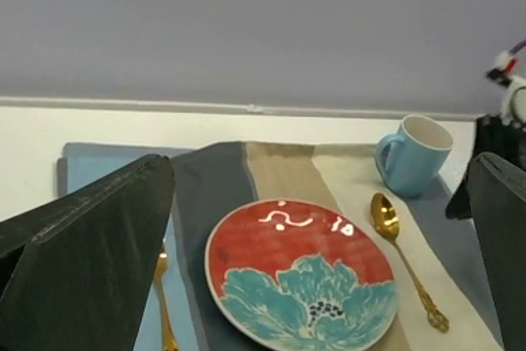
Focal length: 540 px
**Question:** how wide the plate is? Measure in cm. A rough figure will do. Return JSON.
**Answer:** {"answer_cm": 21}

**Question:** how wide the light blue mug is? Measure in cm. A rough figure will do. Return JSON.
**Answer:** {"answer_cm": 12}

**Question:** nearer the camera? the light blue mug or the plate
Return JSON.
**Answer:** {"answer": "plate"}

